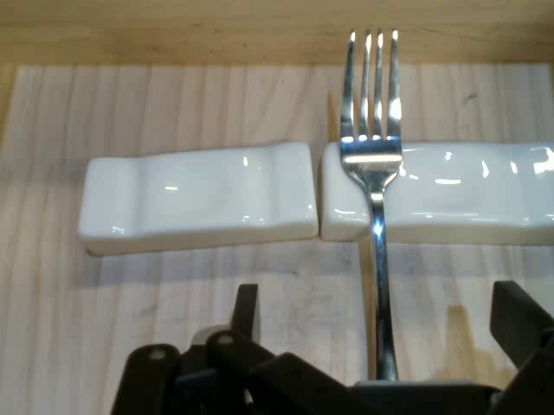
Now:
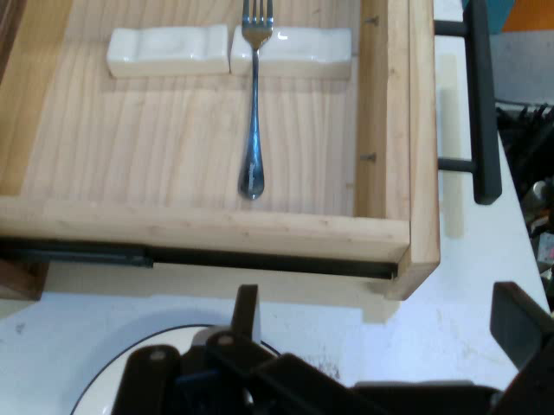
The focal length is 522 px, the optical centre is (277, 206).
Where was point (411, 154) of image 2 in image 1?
out of view
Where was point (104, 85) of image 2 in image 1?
[78, 270]
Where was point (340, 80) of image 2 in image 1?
[541, 246]
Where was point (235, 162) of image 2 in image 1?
out of view
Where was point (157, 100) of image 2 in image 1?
[183, 301]
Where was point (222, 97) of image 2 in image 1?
[307, 289]
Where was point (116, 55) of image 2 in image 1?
[98, 224]
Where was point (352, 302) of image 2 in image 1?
out of view
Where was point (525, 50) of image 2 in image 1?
out of view
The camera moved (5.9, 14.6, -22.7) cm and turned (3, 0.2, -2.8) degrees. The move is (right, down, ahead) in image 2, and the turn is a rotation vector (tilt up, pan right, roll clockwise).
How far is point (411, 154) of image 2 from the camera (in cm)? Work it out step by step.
In image 1: out of view, so can't triangulate
Depth ~ 33.0 cm
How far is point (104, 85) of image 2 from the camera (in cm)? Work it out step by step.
In image 1: (78, 270)
Lens distortion: small
Corrected for the turn = (78, 270) rotated by (-3, -0.2, 2.8) degrees = (71, 288)
Shift in y = 288 - 85 = 203 px
Pixels from centre = 288 - 206 = 82 px
Depth = (focal length * move down - pixels from centre * move ahead) / shift = (522 * 14.6 - 82 * (-22.7)) / 203 = (7621.2 - (-1861.4)) / 203 = 9482.6 / 203 = 46.7 cm
